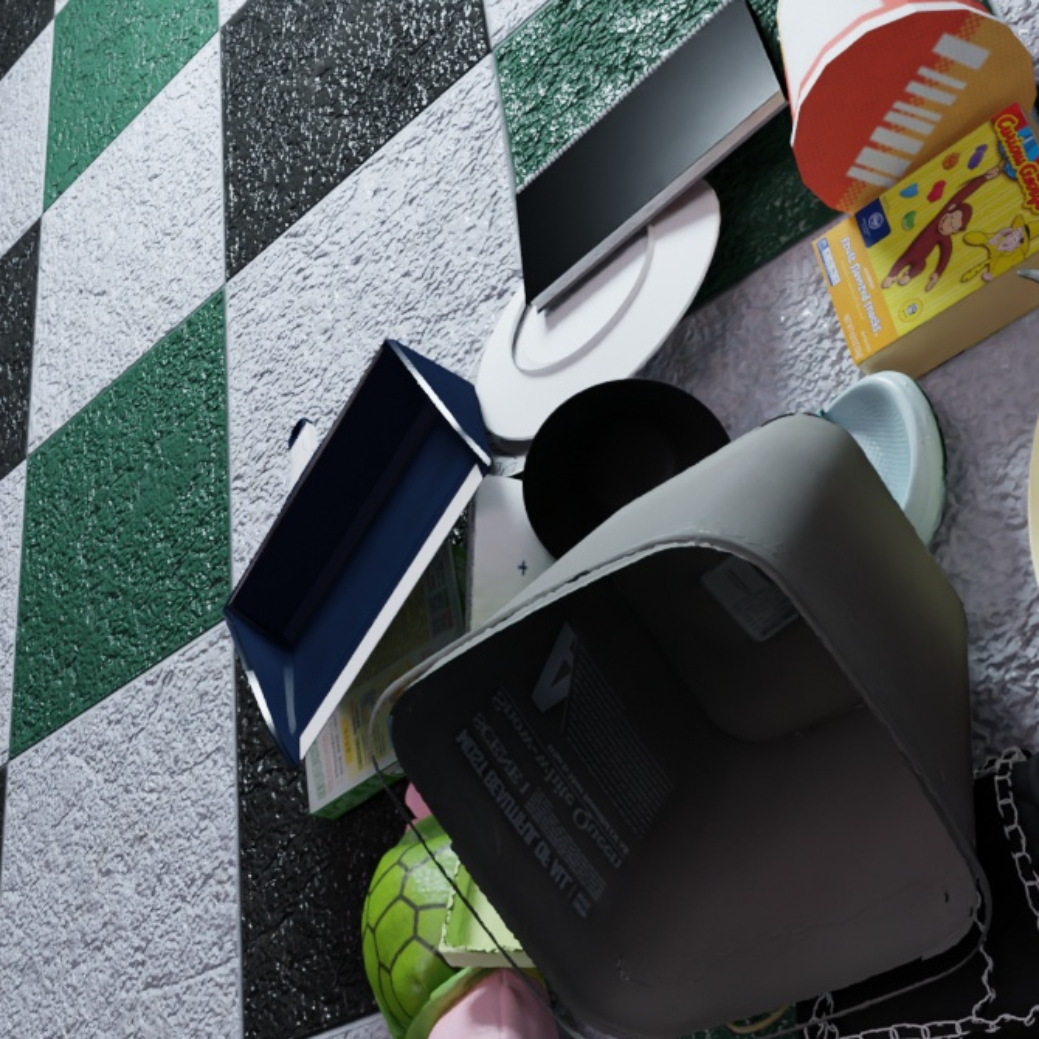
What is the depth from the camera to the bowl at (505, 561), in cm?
87.6
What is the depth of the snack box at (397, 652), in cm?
97.3
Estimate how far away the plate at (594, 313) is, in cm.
91.3
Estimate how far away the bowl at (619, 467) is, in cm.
83.8
